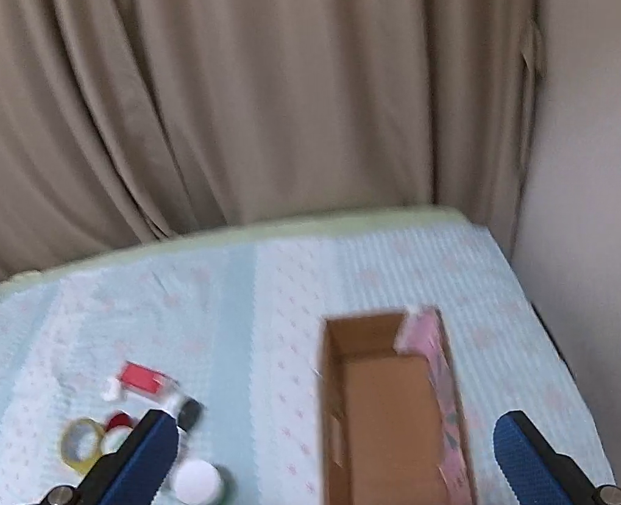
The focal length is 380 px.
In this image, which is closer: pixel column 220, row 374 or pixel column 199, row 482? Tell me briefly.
Going with pixel column 199, row 482.
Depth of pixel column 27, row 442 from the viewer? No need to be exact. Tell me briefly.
Roughly 54 centimetres from the viewpoint.
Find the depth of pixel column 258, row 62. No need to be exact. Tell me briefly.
Roughly 75 centimetres from the viewpoint.
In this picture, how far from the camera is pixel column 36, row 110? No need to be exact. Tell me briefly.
About 74 centimetres from the camera.
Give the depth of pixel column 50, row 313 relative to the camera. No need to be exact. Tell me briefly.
About 81 centimetres from the camera.
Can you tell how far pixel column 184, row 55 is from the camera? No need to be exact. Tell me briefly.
Somewhere near 74 centimetres.
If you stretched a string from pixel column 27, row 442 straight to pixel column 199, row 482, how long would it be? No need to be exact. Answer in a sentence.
They're about 45 centimetres apart.
